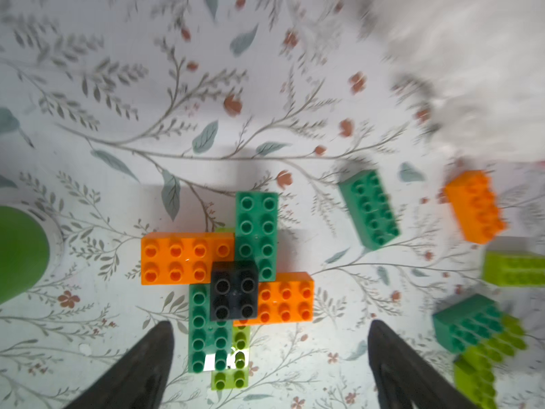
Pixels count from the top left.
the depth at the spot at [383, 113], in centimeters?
21.0
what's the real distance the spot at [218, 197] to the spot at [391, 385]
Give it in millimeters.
159
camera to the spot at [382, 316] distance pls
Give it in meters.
0.228
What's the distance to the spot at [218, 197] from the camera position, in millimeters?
196
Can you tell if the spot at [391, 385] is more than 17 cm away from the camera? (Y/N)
N.
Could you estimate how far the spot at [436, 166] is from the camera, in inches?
8.7
